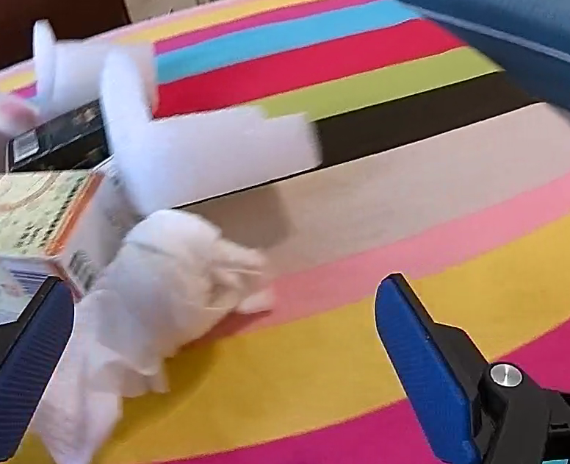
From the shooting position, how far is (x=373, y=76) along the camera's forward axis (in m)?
0.298

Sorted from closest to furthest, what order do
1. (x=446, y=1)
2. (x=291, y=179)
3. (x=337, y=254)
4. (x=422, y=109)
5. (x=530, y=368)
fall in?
(x=530, y=368), (x=337, y=254), (x=291, y=179), (x=422, y=109), (x=446, y=1)

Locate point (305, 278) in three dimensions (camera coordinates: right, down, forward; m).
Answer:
(0.009, 0.019, 0.190)

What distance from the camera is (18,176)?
7.23 inches

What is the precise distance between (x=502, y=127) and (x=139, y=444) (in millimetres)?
243

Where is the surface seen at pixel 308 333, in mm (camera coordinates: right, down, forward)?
(10, 39, 172)

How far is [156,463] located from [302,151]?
0.459ft

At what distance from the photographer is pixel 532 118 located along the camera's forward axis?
243 millimetres

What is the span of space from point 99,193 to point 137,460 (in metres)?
0.105

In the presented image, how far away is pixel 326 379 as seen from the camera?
158mm

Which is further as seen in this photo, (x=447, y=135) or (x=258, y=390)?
(x=447, y=135)

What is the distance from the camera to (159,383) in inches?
6.10

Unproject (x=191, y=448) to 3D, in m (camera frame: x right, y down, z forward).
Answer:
(-0.030, 0.077, 0.143)

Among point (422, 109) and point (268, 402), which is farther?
point (422, 109)

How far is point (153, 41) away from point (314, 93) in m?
0.215

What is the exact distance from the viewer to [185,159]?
0.173m

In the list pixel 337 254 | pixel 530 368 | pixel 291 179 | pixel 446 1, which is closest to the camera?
pixel 530 368

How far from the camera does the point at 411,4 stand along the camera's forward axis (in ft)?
2.966

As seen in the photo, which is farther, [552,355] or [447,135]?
[447,135]

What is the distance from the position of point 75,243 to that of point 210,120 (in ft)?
0.237

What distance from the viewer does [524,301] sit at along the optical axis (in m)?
0.165

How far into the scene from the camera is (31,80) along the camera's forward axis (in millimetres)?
403

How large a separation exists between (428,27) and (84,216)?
317 mm
